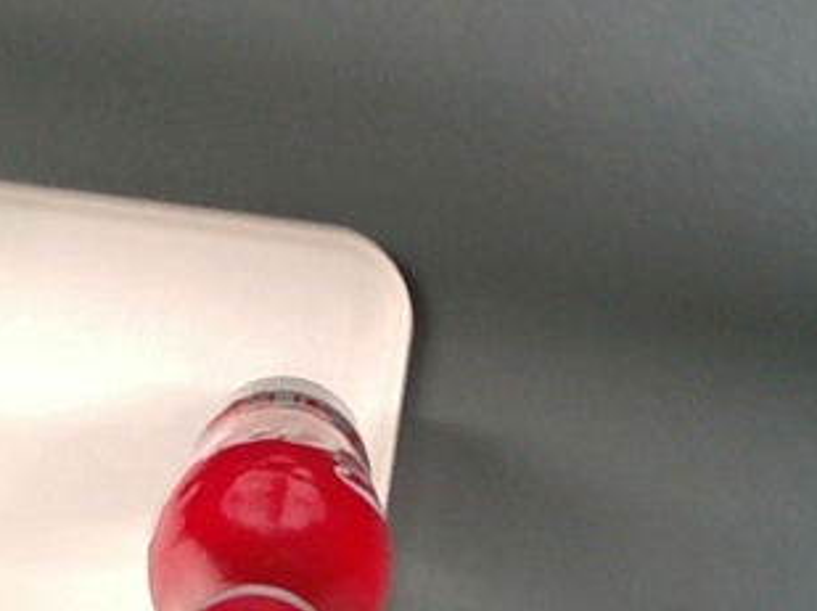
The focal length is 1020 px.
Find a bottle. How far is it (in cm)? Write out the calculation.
Position in the image: (271, 548)
Edge pixels: (152, 597), (384, 597)
Apparent size = 384 - 152 = 232 px
Physical size ≈ 4.4 cm
Distance from the camera = focal length * physical size / apparent size = 1020 * 4.4 / 232 = 19.3 cm
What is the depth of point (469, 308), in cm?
40.1
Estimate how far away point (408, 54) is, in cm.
39.9
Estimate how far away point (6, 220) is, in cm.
41.0
